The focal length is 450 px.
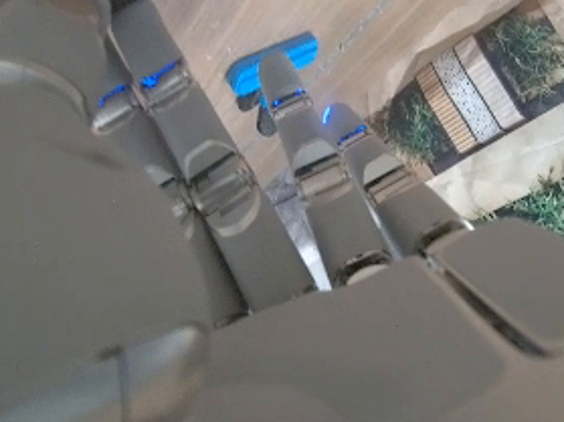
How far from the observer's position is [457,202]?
61.9cm

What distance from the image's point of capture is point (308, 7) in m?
0.260

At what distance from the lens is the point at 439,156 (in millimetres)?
614

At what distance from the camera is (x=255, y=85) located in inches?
10.89

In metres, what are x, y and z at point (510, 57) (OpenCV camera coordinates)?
(0.279, -0.173, 0.541)

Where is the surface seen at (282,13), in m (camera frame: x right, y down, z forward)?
(0.000, -0.101, 0.243)

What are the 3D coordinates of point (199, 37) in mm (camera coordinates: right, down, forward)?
(-39, -75, 208)

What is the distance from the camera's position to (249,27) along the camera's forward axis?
9.13 inches

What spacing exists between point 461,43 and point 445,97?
0.066m

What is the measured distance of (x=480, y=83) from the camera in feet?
1.857

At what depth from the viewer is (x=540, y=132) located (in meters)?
0.543

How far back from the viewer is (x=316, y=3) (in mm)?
263

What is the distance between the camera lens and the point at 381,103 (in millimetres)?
640
